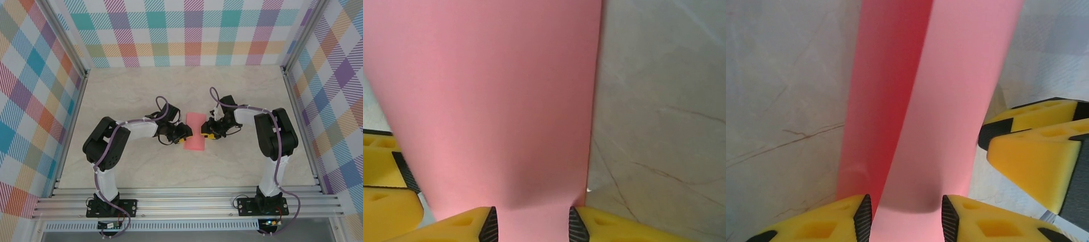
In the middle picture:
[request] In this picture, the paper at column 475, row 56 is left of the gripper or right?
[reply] Left.
